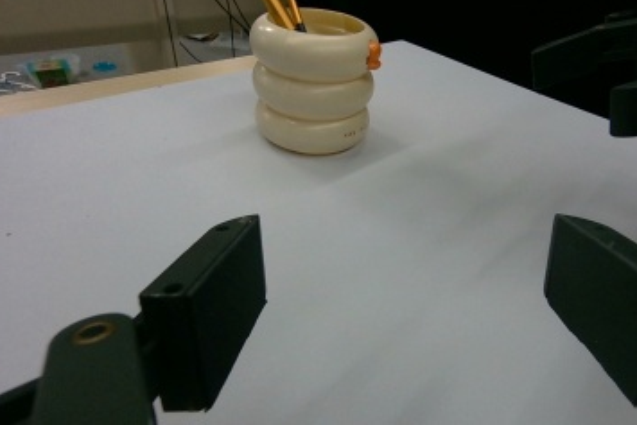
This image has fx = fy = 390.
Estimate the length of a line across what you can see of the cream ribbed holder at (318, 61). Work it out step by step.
Real size ≈ 9.5 cm
Edge pixels: (253, 80), (372, 80)
Apparent size = 372 - 253 = 119 px
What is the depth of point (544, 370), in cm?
20.7
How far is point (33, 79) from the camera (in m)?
1.649
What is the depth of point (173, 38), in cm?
136.8
